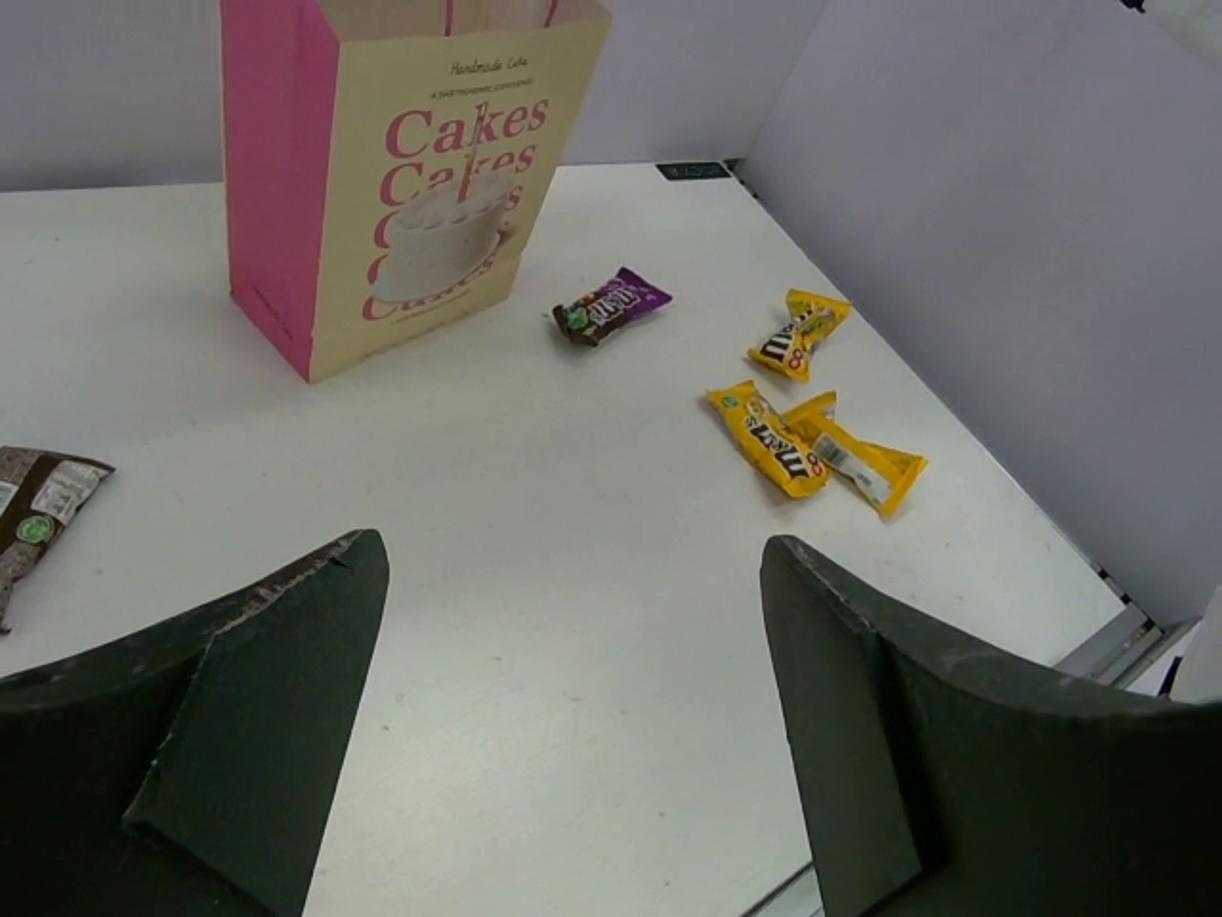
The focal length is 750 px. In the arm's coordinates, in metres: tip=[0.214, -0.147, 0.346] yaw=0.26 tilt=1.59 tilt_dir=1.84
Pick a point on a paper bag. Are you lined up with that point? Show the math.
Paper bag: at (396, 128)
Where the gripper would land if it went straight down: (380, 885)
Gap right in the image ≈ -0.083 m, ignoring height (the point only appears right of the landing spot because of the viewpoint)
Gap up in the image ≈ 0.335 m
Image right, in the arm's axes = (cos(yaw), sin(yaw)) = (cos(0.26), sin(0.26)) = (0.966, 0.257)
Image up, in the arm's axes = (-sin(yaw), cos(yaw)) = (-0.257, 0.966)
Move = gap right * image right + gap up * image up = -0.083 * (0.966, 0.257) + 0.335 * (-0.257, 0.966) = (-0.166, 0.302) m
New position = tip + move = (0.214, -0.147) + (-0.166, 0.302) = (0.048, 0.155) m
Distance to move = sqrt((-0.166)^2 + 0.302^2) = 0.345 m
Lined up (within 0.02 m)? 0.345 >= 0.02, so no
